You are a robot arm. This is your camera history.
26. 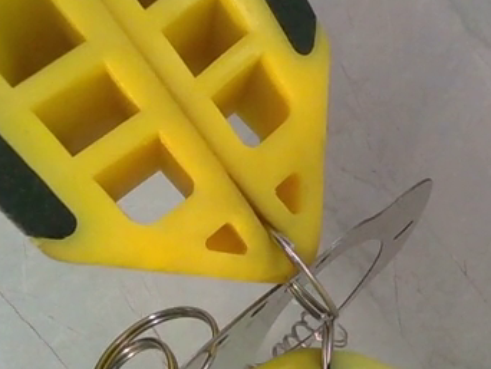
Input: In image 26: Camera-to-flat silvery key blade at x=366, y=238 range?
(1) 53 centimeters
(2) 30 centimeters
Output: (2) 30 centimeters
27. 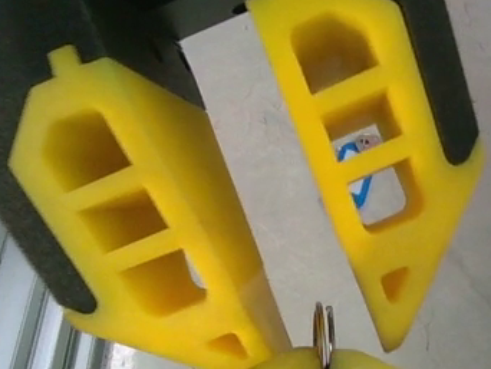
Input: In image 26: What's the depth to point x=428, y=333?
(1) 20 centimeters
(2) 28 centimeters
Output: (2) 28 centimeters
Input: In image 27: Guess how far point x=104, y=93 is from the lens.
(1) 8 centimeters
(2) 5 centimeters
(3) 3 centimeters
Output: (1) 8 centimeters
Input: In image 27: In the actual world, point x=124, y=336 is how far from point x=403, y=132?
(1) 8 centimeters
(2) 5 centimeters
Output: (2) 5 centimeters
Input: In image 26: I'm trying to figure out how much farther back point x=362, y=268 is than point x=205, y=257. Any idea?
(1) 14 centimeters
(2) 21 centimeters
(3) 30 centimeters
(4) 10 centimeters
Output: (2) 21 centimeters
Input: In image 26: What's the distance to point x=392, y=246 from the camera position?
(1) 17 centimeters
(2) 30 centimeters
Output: (2) 30 centimeters
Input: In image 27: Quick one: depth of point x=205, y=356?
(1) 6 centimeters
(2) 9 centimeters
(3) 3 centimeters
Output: (2) 9 centimeters
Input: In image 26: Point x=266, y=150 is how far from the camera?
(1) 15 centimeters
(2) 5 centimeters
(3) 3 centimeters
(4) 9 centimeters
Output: (4) 9 centimeters
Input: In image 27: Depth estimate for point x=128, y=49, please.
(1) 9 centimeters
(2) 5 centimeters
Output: (1) 9 centimeters
